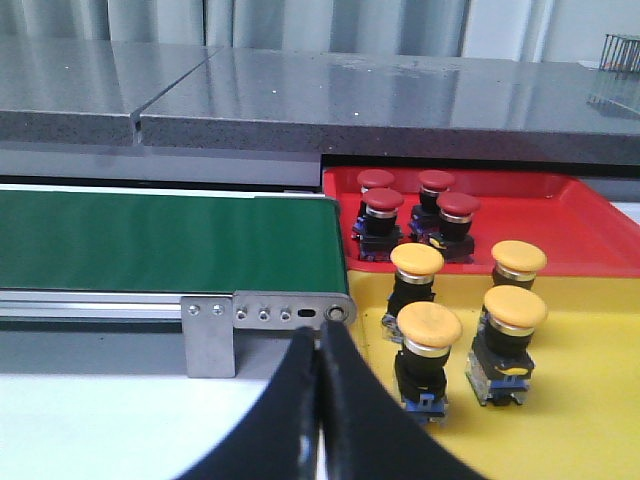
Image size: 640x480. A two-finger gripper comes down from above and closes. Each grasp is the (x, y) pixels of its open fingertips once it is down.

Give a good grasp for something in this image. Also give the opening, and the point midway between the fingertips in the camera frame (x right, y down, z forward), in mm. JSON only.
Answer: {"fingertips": [[376, 347], [474, 370]], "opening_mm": 60, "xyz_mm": [67, 81, 307]}

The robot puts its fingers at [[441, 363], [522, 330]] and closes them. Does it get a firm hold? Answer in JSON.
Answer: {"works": false, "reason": "blocked"}

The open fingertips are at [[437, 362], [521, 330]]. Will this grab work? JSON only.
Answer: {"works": false, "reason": "blocked"}

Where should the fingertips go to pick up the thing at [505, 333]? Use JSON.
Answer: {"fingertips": [[459, 325], [556, 356]]}

